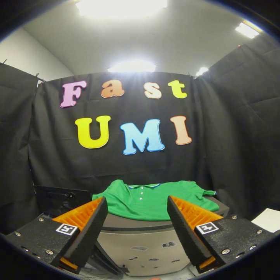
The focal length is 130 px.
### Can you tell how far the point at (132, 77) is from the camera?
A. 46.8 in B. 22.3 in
A.

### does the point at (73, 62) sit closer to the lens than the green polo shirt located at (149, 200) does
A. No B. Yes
A.

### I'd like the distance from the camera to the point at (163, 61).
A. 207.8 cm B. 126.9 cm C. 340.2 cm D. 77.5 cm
A.

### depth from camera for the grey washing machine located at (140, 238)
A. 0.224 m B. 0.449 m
A.

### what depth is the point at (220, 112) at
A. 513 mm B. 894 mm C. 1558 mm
B.

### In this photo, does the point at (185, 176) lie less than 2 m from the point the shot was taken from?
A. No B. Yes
B.

